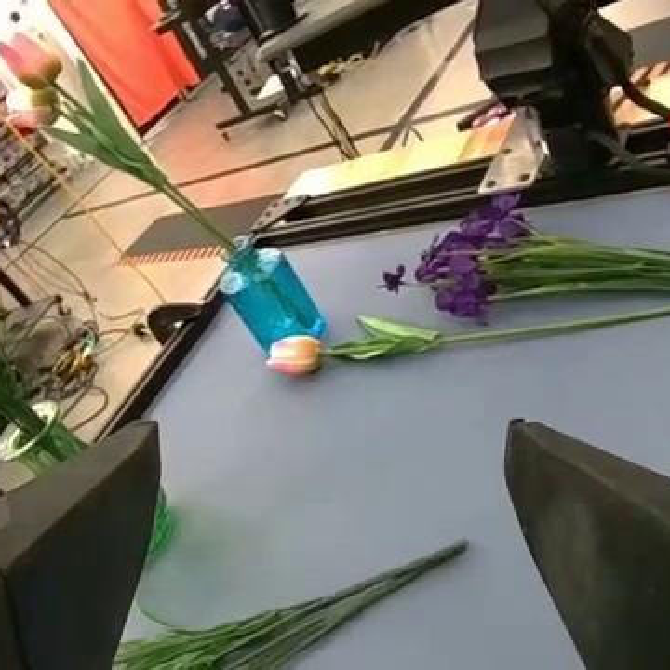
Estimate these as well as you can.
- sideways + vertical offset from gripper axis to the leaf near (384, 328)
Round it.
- 7 cm right, 10 cm down
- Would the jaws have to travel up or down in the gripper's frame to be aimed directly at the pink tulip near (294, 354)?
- Down
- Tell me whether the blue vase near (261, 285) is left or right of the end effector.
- Left
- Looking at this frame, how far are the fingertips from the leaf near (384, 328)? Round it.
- Approx. 38 cm
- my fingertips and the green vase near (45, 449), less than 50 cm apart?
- Yep
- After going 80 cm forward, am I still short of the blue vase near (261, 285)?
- Nope
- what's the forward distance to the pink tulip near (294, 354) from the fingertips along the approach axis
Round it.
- Approx. 37 cm
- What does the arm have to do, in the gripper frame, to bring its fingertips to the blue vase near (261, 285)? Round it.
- 3 cm left, 8 cm down, 40 cm forward
